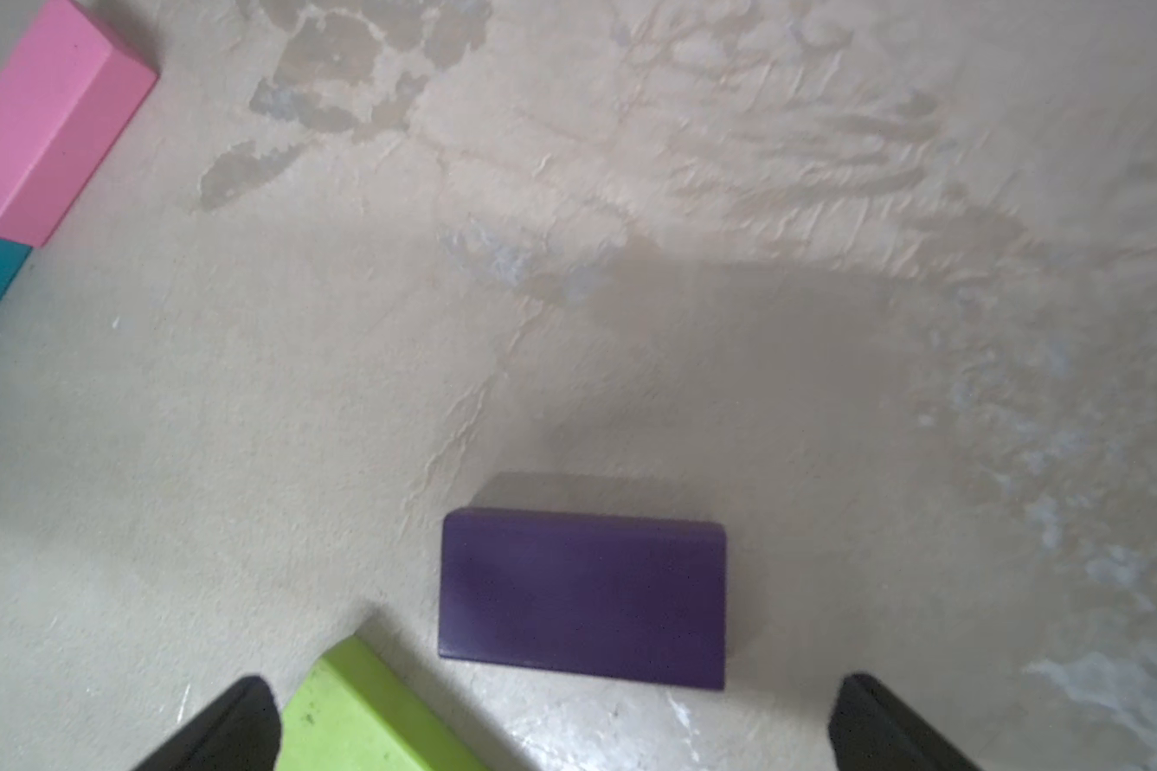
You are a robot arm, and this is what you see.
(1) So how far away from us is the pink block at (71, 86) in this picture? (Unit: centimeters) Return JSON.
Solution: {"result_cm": 15.9}
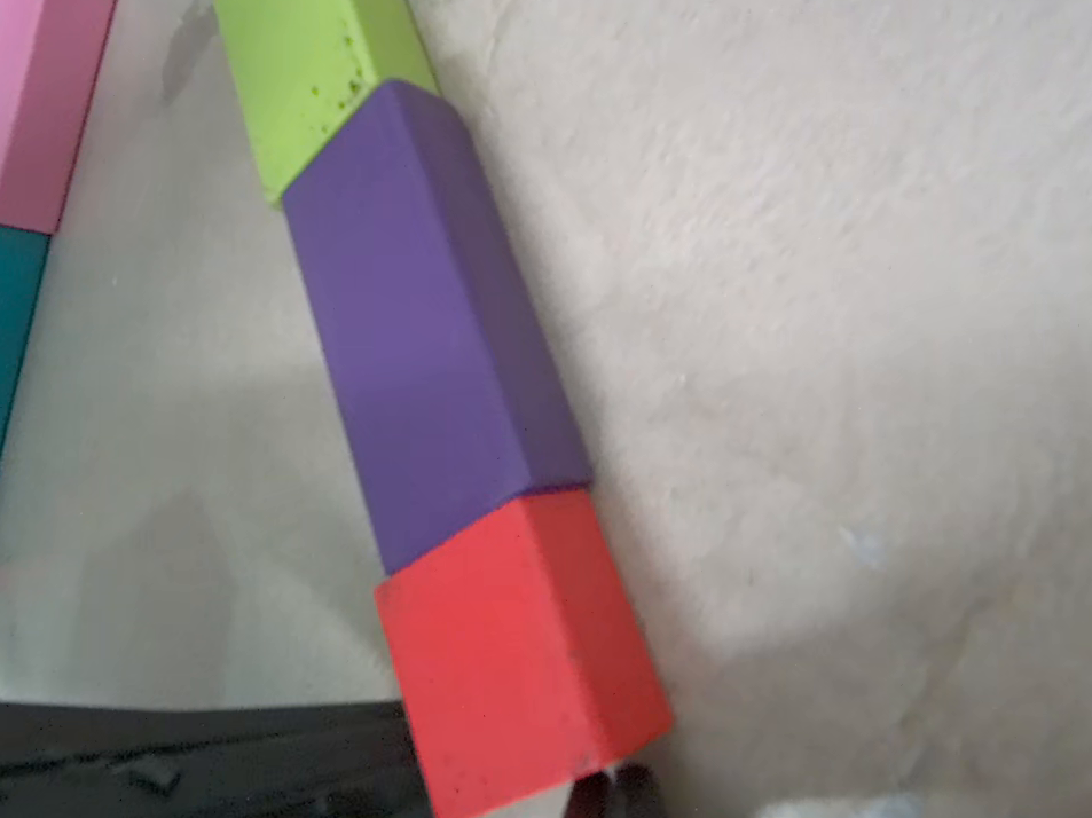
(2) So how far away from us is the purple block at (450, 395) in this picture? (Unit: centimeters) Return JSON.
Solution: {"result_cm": 10.1}
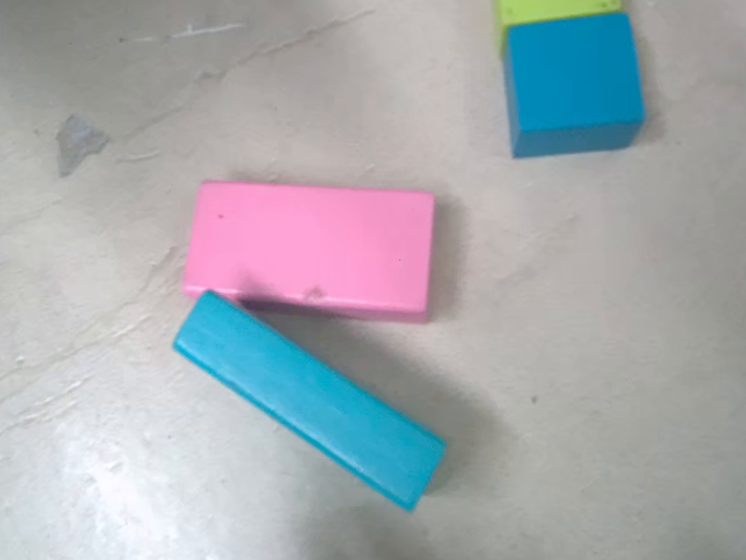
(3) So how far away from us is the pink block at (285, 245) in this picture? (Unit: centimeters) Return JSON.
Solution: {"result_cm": 14.5}
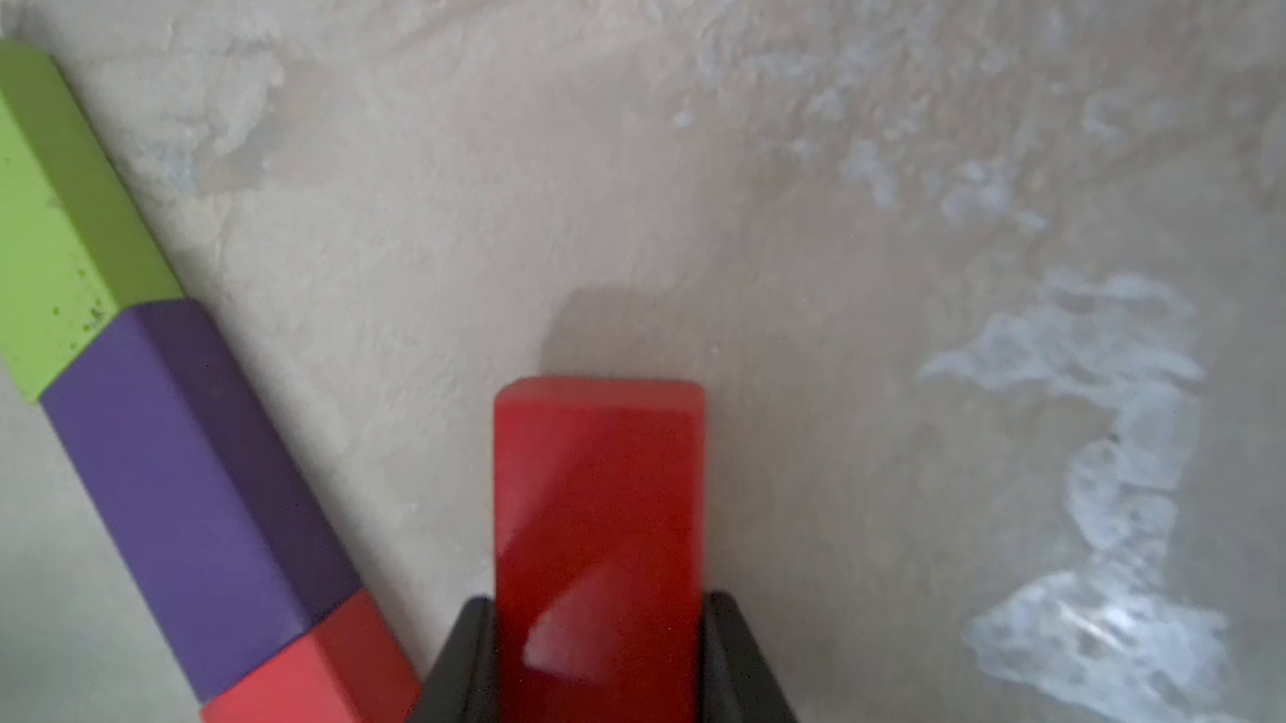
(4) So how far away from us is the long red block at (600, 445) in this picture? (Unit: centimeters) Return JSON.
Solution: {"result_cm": 8.7}
